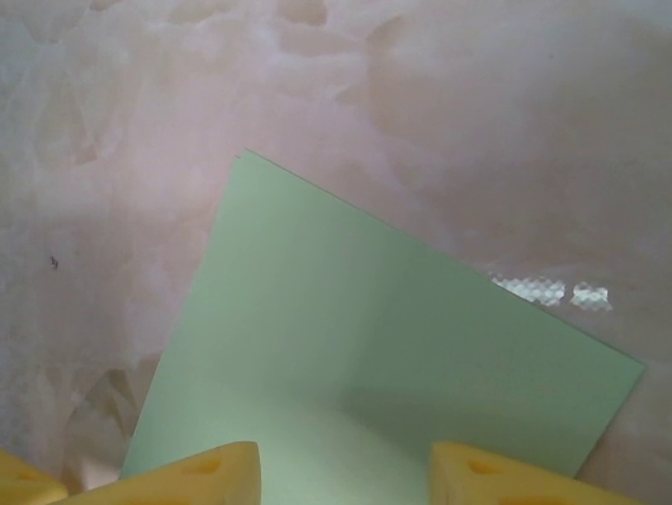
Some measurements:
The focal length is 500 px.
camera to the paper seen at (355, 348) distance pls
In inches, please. Maybe 4.2 in.
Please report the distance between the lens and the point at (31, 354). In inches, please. Its depth is about 7.0 in.
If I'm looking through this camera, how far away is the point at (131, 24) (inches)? Estimated at 5.7 in.
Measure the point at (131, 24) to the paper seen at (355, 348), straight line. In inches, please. I get 4.4 in.
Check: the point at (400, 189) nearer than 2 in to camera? No.
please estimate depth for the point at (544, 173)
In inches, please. Depth: 3.4 in.
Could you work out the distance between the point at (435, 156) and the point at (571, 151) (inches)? Estimated: 0.9 in.
